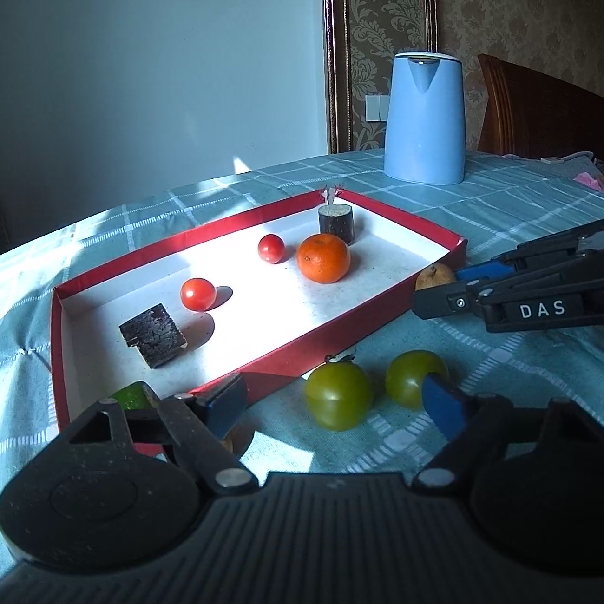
What's the minimum gripper opening that fits around the green tomato at column 338, row 390?
Best guess: 3.1 cm.
Depth-wise, which is further back, the shallow red cardboard tray or the green fruit at column 408, row 370?
The shallow red cardboard tray is the farther one.
Compare the depth of the blue kettle and the green tomato at column 338, row 390. Which is farther?
The blue kettle is more distant.
